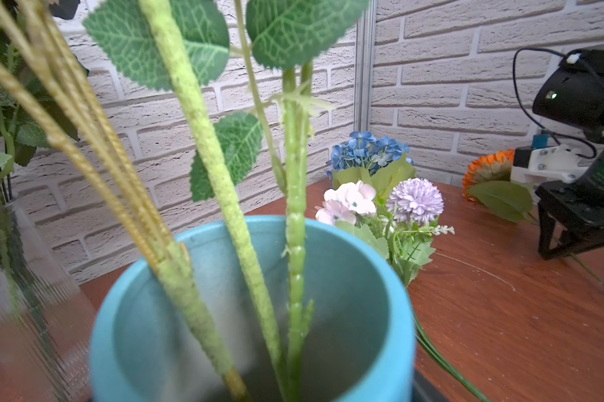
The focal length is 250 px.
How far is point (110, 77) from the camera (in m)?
0.397
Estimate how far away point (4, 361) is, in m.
0.227
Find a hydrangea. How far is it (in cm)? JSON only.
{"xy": [416, 204], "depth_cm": 33.9}
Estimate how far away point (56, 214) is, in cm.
40.8
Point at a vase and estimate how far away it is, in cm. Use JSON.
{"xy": [24, 303], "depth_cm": 22.1}
